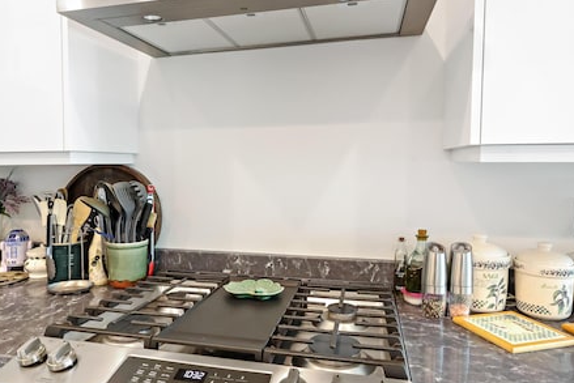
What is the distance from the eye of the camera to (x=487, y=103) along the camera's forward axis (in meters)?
1.00

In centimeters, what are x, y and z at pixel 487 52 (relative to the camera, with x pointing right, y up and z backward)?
(45, 31, -100)

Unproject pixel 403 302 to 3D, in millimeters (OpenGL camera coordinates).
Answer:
(337, -326, -1242)

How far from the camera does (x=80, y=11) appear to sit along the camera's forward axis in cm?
104

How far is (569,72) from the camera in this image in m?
0.96

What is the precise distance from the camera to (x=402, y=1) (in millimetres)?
1049

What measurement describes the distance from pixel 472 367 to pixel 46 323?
991 mm

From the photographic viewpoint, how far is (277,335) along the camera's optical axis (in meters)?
0.91

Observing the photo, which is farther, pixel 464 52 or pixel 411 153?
pixel 411 153

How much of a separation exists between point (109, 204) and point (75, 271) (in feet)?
0.82

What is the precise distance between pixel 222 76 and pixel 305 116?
0.33m

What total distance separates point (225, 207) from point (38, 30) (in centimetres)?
79

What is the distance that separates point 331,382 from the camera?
700mm

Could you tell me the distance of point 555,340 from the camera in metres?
0.95

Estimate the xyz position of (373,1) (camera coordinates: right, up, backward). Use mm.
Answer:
(201, 445, -1041)

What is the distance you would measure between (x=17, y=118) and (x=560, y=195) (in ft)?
5.39

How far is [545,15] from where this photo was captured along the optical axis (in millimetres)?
971

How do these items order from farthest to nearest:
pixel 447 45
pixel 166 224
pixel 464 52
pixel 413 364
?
pixel 166 224 → pixel 447 45 → pixel 464 52 → pixel 413 364

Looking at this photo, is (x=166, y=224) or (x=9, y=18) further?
(x=166, y=224)

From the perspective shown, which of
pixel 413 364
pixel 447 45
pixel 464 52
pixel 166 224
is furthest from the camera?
pixel 166 224

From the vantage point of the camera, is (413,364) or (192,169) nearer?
(413,364)

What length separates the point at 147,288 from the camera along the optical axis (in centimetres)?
125

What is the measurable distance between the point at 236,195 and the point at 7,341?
81 centimetres
